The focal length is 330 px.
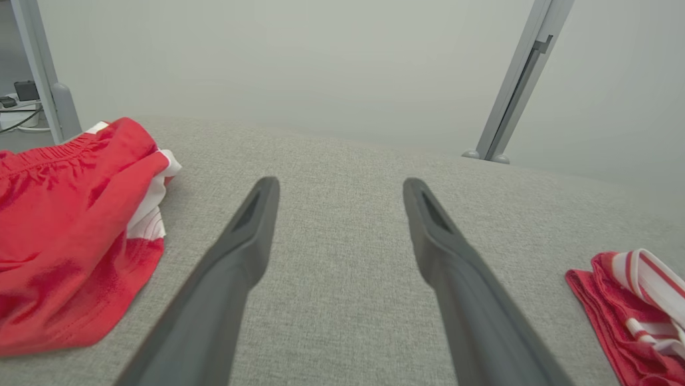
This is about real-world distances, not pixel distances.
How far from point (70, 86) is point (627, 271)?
3.337 ft

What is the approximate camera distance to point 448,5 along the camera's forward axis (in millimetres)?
551

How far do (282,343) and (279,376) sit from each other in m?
0.017

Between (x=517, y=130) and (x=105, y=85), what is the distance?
0.923 metres

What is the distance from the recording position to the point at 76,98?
753 mm

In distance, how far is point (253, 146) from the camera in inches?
14.68

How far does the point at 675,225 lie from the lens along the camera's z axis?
1.108ft

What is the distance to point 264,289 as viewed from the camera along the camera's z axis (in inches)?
8.55

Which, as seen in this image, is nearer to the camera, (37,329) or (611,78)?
(37,329)

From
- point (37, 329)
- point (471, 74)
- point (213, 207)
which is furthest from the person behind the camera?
point (471, 74)

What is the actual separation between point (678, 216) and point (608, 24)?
15.27 inches

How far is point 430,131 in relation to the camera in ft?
2.291

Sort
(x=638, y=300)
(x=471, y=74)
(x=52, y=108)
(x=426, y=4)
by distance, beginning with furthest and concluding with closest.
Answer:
(x=52, y=108) > (x=471, y=74) > (x=426, y=4) > (x=638, y=300)

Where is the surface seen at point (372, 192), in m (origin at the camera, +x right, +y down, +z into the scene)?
(0.029, -0.001, 0.315)

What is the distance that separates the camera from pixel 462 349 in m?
0.066

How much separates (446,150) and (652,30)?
0.426 m

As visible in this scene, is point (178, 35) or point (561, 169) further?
point (561, 169)

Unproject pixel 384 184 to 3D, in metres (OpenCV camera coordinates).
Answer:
(0.043, -0.009, 0.332)

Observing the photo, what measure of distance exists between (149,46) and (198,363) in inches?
30.73

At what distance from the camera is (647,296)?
0.198 m

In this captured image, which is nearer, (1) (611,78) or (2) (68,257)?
(2) (68,257)

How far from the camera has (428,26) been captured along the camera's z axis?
1.888 ft

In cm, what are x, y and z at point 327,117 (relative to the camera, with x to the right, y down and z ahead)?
(-3.2, -16.6, 70.5)
